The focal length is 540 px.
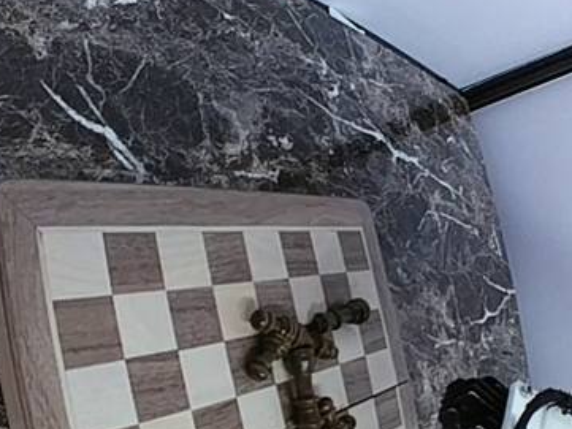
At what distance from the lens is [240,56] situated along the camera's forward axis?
402 millimetres

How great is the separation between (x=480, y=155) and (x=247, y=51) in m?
0.462

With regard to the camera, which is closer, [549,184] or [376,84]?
[376,84]

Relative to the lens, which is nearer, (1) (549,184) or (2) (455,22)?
(2) (455,22)

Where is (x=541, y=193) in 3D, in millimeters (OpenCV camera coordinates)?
(389, -37, 771)

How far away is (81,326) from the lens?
0.723 ft

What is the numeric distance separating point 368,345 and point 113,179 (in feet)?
0.673

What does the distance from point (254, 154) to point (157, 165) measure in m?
0.087

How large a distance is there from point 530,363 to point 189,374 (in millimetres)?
664

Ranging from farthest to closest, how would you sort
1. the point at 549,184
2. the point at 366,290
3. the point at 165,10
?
the point at 549,184
the point at 366,290
the point at 165,10

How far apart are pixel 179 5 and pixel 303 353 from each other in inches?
10.05

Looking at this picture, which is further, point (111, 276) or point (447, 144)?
point (447, 144)

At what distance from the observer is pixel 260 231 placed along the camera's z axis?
0.324m

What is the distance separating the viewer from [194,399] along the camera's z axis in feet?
0.823

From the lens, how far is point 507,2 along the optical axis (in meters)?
0.611

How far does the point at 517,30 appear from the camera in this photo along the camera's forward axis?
681mm

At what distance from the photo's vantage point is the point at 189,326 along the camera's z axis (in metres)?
0.264

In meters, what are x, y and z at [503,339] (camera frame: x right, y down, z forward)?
(0.273, 0.152, 0.631)

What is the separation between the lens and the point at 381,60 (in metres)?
0.591

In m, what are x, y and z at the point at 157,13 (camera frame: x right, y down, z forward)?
(-0.086, -0.139, 0.350)

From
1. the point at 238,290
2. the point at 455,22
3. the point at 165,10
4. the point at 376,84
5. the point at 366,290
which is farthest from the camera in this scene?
the point at 455,22

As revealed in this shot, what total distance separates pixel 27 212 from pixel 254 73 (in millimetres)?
236

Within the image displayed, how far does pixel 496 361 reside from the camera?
1.966ft
